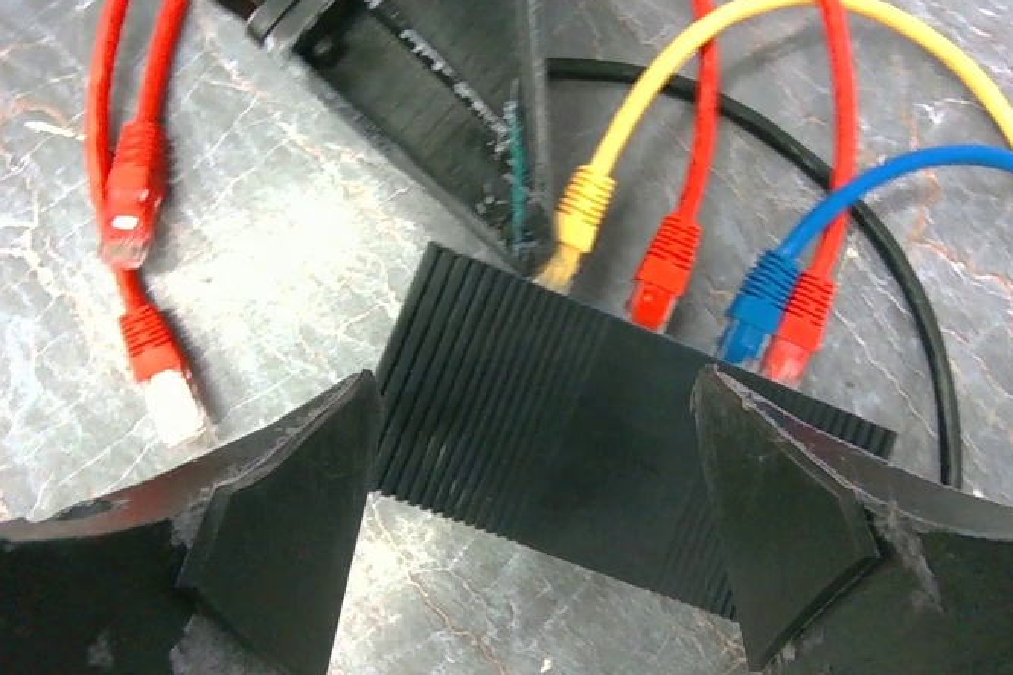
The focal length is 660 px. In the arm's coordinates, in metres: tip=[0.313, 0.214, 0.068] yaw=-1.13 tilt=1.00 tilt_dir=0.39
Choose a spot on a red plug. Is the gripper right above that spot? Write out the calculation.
Red plug: at (661, 279)
Where the gripper would land: (529, 385)
Gap right in the image ≈ 0.037 m
Gap up in the image ≈ 0.029 m
Image right, in the arm's axes = (cos(yaw), sin(yaw)) = (cos(-1.13), sin(-1.13)) = (0.427, -0.904)
Image up, in the arm's axes = (-sin(yaw), cos(yaw)) = (0.904, 0.427)
Move = gap right · image right + gap up · image up = 0.037 · (0.427, -0.904) + 0.029 · (0.904, 0.427) = (0.042, -0.021) m
Target = tip + move = (0.313, 0.214) + (0.042, -0.021) = (0.355, 0.193) m
Distance to move = √(0.042² + (-0.021)²) = 0.047 m
Lined up (within 0.02 m)? 0.047 ≥ 0.02, so no
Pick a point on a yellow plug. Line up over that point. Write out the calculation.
Yellow plug: at (585, 201)
Where the gripper would land: (529, 385)
Gap right in the image ≈ 0.015 m
Gap up in the image ≈ 0.050 m
Image right, in the arm's axes = (cos(yaw), sin(yaw)) = (cos(-1.13), sin(-1.13)) = (0.427, -0.904)
Image up, in the arm's axes = (-sin(yaw), cos(yaw)) = (0.904, 0.427)
Move = gap right · image right + gap up · image up = 0.015 · (0.427, -0.904) + 0.050 · (0.904, 0.427) = (0.052, 0.008) m
Target = tip + move = (0.313, 0.214) + (0.052, 0.008) = (0.365, 0.222) m
Distance to move = √(0.052² + 0.008²) = 0.053 m
Lined up already (within 0.02 m)? 0.053 ≥ 0.02, so no
